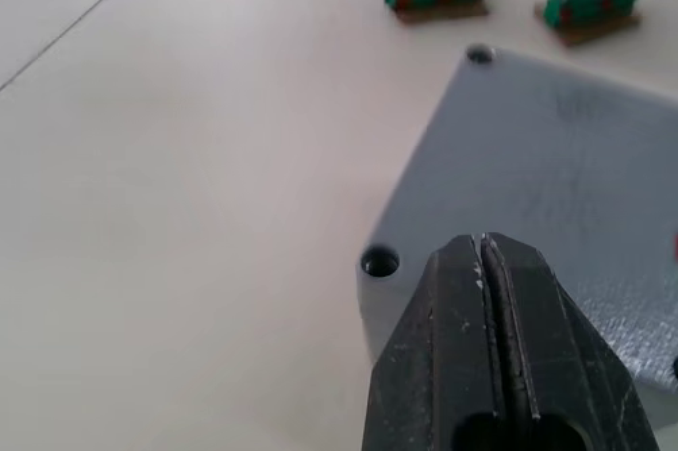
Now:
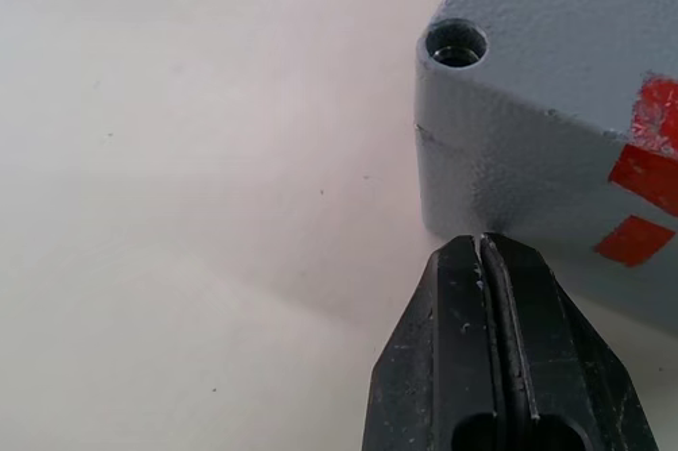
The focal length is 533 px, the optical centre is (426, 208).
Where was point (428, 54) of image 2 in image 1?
moved
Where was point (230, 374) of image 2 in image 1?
out of view
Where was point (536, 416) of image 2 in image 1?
on the gripper
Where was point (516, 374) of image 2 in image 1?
on the gripper
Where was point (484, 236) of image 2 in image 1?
on the gripper
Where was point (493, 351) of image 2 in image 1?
on the gripper
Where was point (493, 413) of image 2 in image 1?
on the gripper
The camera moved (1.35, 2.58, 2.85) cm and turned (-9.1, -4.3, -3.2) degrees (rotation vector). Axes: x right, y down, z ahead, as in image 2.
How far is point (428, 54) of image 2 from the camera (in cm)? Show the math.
Same point in image 1: it moved, so can't triangulate
Depth by eye ≈ 6.4 cm
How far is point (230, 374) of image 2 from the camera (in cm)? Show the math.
Same point in image 1: out of view, so can't triangulate
Depth by eye ≈ 10.6 cm
